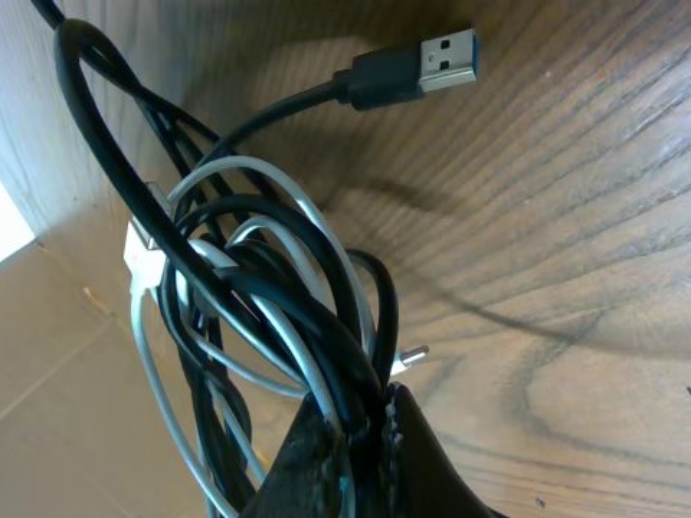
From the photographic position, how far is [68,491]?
2.592 ft

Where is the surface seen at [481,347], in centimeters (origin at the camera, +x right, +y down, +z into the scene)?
(5.5, 3.6, 18.8)

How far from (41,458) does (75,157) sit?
67.1cm

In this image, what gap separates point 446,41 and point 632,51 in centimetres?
3.9

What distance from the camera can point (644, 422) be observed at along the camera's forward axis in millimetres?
156

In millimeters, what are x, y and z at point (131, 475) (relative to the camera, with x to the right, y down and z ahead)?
(-381, 387, 829)

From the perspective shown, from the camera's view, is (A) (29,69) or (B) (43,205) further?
(B) (43,205)

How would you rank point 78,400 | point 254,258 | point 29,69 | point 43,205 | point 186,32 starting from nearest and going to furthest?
point 254,258 < point 186,32 < point 29,69 < point 43,205 < point 78,400

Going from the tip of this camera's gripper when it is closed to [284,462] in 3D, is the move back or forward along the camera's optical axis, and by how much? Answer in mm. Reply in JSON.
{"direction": "back", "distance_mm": 29}

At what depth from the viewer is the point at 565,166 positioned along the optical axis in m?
0.112

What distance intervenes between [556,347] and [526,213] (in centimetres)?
5.7

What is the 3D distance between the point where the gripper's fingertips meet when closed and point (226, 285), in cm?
3.8

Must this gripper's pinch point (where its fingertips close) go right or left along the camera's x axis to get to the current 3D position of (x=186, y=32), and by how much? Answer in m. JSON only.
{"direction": "left", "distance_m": 0.058}

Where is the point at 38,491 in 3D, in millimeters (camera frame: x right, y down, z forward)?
(-514, 389, 776)

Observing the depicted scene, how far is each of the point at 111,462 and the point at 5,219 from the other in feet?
1.505

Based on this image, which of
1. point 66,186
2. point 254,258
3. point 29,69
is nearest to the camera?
point 254,258

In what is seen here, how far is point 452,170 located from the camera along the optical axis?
0.444 ft

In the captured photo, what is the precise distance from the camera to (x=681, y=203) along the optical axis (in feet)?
0.331

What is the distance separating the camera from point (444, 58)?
0.108 metres

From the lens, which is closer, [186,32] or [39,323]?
[186,32]

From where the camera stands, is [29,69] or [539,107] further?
[29,69]

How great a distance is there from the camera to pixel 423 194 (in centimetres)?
14.9

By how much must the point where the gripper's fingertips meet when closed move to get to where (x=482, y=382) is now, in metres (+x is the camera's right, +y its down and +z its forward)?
(0.061, 0.020, 0.110)

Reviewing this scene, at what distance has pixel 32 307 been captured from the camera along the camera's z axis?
0.852 metres

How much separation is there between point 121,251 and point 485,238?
43.5cm

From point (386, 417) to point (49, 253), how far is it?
3.243 ft

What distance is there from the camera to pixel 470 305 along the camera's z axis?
0.571ft
